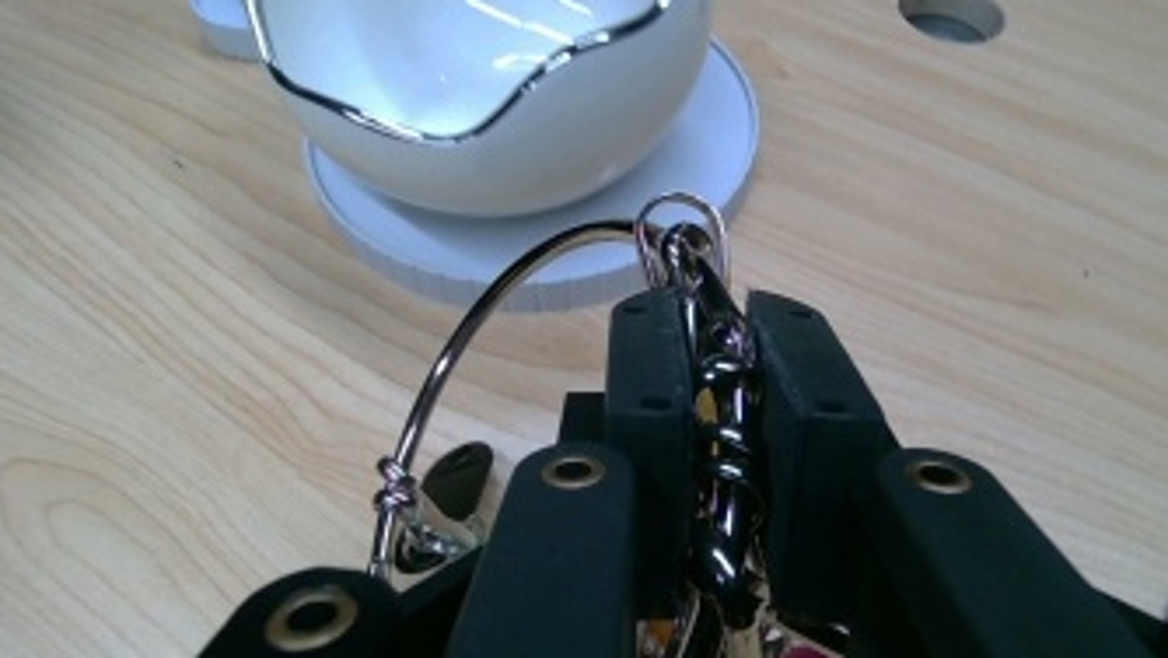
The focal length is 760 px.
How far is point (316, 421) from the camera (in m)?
0.226
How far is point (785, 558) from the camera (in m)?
0.083
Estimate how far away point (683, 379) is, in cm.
8.6
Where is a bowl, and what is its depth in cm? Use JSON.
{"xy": [484, 36], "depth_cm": 27.6}
